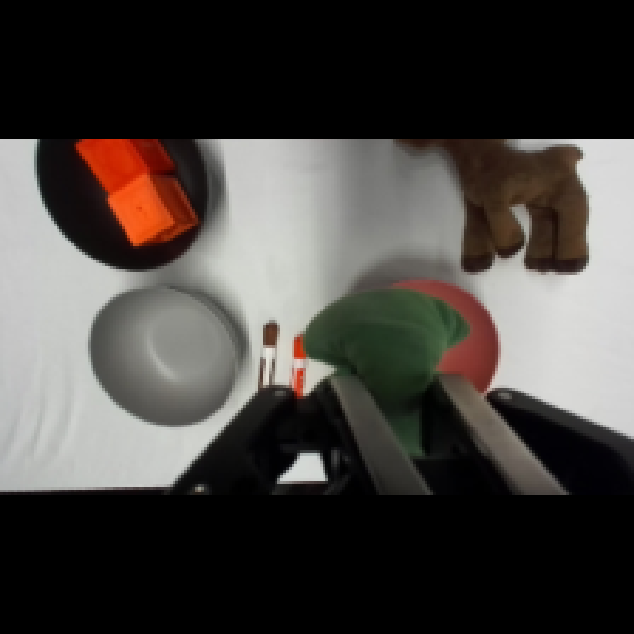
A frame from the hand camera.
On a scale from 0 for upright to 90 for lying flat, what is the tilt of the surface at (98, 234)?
37°
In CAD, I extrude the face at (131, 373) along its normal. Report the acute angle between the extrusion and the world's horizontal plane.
31°
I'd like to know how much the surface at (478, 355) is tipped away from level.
58°
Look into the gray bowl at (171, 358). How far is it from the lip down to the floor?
5.6 centimetres
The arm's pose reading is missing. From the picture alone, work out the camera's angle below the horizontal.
74°
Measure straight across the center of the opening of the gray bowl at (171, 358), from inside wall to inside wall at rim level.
16.3 centimetres
